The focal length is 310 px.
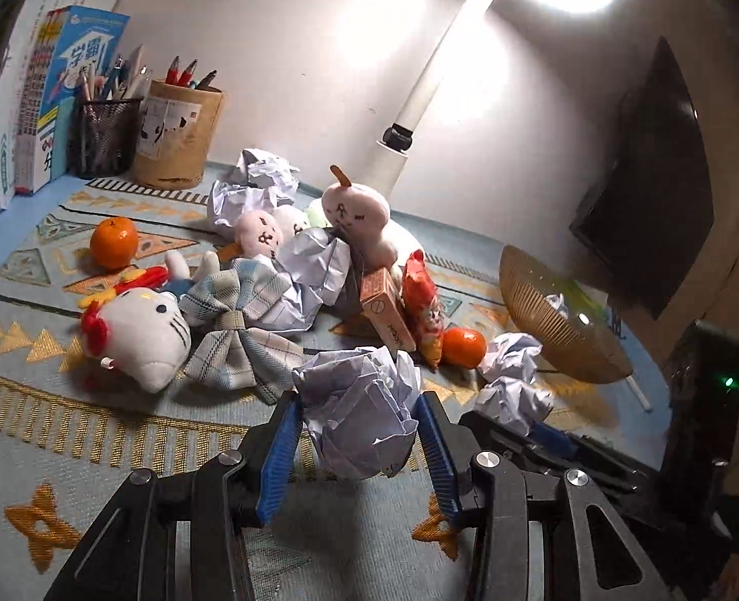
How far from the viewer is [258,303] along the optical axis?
16.9 cm

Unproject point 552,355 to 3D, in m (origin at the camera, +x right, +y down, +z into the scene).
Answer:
(0.216, 0.062, 0.318)

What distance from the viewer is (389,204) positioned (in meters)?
0.473

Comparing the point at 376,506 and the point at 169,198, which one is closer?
the point at 376,506

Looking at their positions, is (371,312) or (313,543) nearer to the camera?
(313,543)

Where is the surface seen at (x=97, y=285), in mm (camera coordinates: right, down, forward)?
(-181, -13, 150)

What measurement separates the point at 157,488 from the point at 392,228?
396 mm

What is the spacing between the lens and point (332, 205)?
21.5cm

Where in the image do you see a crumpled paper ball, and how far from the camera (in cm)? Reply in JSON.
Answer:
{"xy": [360, 411], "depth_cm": 10.2}

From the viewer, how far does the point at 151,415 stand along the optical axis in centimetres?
11.5

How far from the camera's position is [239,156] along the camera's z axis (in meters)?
0.366

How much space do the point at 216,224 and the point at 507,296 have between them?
33.4 centimetres

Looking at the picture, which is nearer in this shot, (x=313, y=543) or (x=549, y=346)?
(x=313, y=543)

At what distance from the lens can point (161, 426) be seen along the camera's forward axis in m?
0.114

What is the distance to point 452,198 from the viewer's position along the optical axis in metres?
0.494

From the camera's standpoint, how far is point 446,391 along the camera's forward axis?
0.229 m

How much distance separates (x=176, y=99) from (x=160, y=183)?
9.6 centimetres

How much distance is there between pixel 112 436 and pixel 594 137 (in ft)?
2.616
